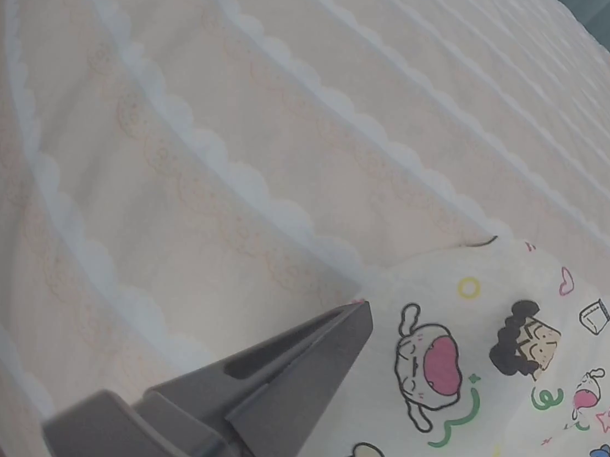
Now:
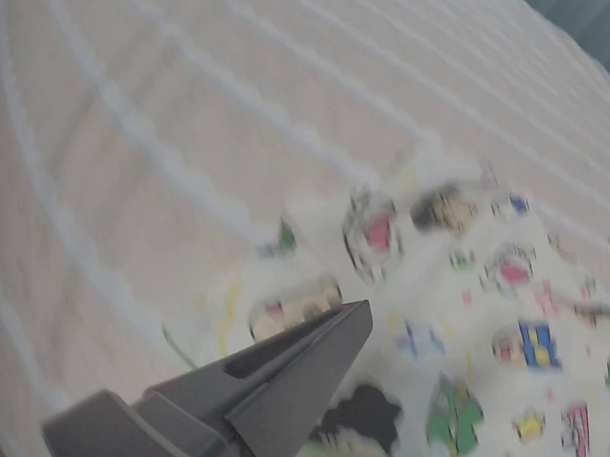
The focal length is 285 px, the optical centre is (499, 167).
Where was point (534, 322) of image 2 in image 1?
[599, 446]
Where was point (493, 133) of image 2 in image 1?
[562, 211]
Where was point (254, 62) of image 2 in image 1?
[262, 123]
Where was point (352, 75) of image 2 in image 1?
[404, 140]
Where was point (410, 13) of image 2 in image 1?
[466, 31]
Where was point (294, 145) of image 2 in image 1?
[334, 282]
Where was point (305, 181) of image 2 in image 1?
hidden
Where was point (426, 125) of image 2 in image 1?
[497, 215]
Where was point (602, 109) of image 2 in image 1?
out of view
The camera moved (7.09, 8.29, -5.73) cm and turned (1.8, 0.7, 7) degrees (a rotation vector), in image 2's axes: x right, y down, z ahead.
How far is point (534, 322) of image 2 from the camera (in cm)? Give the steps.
Match in image 1: (599, 446)
Lens distortion: too large to triangulate
Estimated depth ~ 20.5 cm
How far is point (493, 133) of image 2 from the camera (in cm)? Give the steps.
Match in image 1: (562, 211)
Lens distortion: small
With the camera's turn undone = (562, 211) rotated by (-1.8, -0.7, -7) degrees = (564, 212)
Parallax in y = 212 - 133 = 79 px
Pixels from centre = 212 - 167 = 45 px
Depth = (focal length * move down - pixels from centre * move ahead) / parallax = (285 * 8.29 - 45 * (-5.73)) / 79 = (2362.65 - (-257.85)) / 79 = 2620.5 / 79 = 33.2 cm
